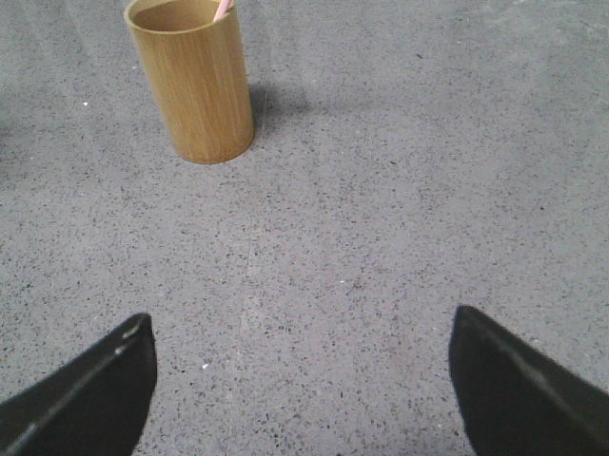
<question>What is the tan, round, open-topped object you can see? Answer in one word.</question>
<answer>Cup</answer>
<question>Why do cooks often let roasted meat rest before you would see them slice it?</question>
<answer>Resting helps the meat keep more of its juices when it is cut.</answer>
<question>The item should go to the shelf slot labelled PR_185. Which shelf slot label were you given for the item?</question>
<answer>The item should go to the shelf slot labelled PR_185.</answer>
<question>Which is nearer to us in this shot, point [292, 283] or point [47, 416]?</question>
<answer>point [47, 416]</answer>
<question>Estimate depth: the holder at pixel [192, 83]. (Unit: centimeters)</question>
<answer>36.3</answer>
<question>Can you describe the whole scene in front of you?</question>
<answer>A tan, wooden-looking cup with a thin pink stick in it stands on a grey speckled surface. Most of the surface is empty, and a bit of something dark shows at the left edge. Your two dark gripper fingers are visible at the bottom corners.</answer>
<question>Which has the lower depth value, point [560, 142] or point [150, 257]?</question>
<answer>point [150, 257]</answer>
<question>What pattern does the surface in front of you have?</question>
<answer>Small dark and light speckles</answer>
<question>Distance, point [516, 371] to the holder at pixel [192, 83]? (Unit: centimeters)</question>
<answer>33.1</answer>
